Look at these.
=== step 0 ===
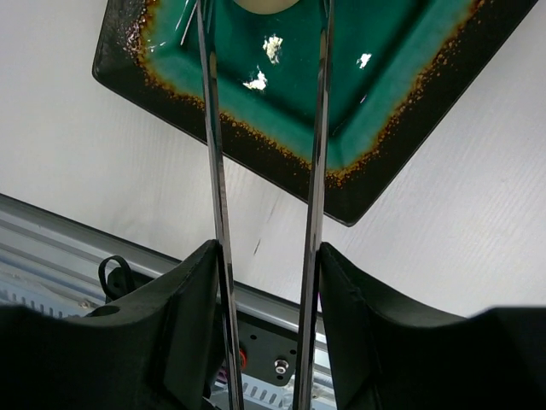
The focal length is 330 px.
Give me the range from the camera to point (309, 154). 8.9 inches
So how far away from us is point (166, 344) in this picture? 2.8 inches
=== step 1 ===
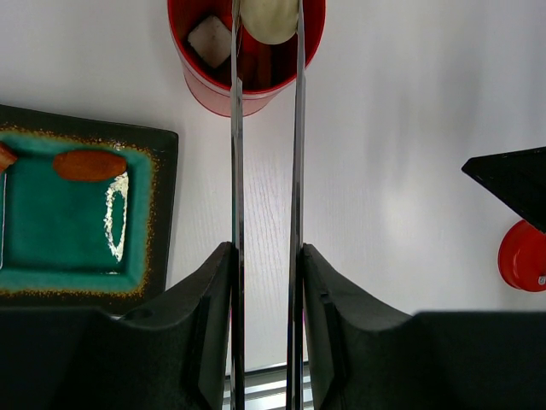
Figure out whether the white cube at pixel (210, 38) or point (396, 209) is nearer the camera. the white cube at pixel (210, 38)
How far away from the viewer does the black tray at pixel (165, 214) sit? 13.9 inches
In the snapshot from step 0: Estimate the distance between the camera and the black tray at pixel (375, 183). 8.7 inches
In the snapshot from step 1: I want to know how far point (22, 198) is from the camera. 13.0 inches
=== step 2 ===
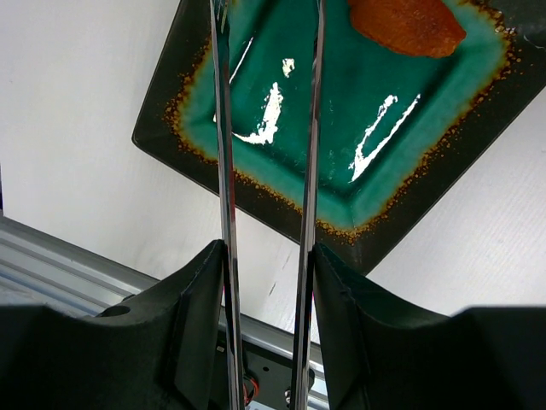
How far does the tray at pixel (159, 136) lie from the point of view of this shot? 9.5 inches
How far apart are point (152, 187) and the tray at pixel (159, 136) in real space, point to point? 2.3 inches
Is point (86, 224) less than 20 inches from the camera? yes
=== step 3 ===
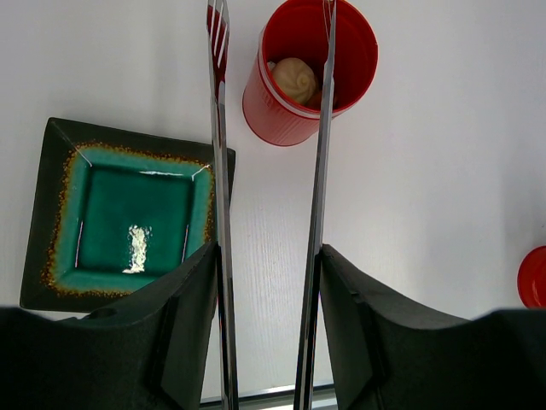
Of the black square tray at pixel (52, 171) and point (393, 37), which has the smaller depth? the black square tray at pixel (52, 171)
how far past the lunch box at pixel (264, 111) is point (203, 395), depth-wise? 2.6 inches
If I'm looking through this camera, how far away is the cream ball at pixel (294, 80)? 14.6 inches
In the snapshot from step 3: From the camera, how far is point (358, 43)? 12.3 inches
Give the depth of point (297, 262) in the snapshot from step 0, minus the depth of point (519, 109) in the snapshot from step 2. 3.5 inches
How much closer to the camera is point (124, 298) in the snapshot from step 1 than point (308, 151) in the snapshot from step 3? 3.0 inches
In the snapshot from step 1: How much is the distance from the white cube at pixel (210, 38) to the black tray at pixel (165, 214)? 7.3 inches
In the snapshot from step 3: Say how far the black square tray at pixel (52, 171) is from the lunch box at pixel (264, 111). 9.3 inches
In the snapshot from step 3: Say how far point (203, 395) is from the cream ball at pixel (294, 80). 15.4 inches
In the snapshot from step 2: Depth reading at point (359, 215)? 9.7 inches
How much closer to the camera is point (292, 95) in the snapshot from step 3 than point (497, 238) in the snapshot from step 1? 3.8 inches
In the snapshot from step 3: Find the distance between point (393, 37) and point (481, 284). 15.1 inches
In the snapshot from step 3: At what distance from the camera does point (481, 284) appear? 19.4 inches
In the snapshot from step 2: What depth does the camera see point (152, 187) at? 11.3 inches
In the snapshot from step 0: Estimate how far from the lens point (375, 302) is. 3.2 inches
